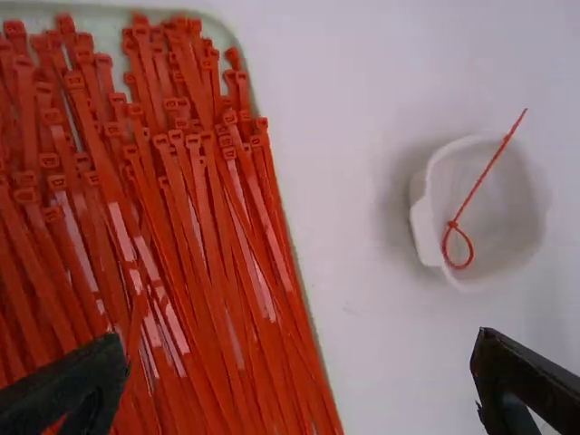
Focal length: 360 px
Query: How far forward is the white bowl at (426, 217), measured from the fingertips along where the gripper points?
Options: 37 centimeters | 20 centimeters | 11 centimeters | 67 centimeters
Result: 20 centimeters
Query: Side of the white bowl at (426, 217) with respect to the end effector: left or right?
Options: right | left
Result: right
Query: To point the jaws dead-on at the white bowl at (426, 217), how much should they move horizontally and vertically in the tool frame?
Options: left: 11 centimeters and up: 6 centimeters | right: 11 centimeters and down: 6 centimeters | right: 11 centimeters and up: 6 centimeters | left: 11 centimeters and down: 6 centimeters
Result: right: 11 centimeters and down: 6 centimeters
